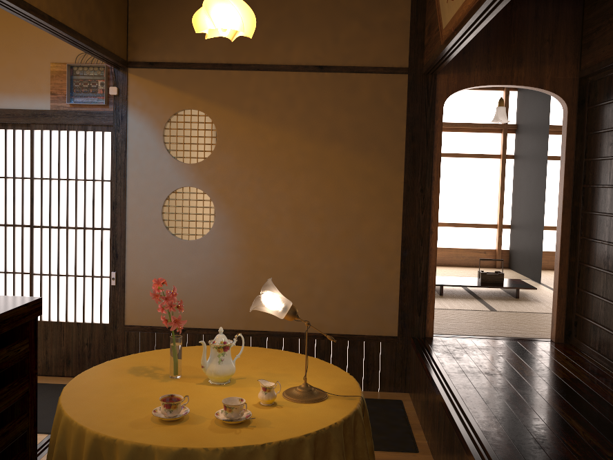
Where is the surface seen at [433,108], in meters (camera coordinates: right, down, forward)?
(0.95, -0.92, 4.60)

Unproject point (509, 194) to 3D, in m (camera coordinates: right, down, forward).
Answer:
(4.32, -0.76, 13.02)

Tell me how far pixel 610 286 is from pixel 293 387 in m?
2.53

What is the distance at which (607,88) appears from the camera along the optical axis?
13.9 feet

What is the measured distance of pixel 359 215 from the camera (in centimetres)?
469

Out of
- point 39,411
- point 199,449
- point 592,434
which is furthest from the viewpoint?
point 39,411

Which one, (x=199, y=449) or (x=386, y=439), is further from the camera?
(x=386, y=439)

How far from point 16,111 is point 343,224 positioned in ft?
8.82

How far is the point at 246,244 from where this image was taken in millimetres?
4742

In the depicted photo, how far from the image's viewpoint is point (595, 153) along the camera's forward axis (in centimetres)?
440

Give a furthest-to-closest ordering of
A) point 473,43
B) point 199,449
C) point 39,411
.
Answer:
point 473,43 > point 39,411 > point 199,449

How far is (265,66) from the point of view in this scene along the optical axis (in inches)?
182

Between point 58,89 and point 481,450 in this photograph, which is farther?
point 58,89

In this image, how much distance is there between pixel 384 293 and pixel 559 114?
9.98 metres

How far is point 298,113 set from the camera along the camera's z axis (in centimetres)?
465

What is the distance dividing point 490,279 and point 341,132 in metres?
3.02

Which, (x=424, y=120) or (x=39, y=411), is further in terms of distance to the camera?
(x=424, y=120)

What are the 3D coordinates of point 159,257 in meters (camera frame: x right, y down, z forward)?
(-1.15, 0.21, 4.78)

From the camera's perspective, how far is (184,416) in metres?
2.38

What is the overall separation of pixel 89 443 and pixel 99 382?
56 cm

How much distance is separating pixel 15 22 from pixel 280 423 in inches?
155

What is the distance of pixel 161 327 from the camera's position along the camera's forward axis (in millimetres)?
4816

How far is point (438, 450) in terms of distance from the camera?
3.52 metres
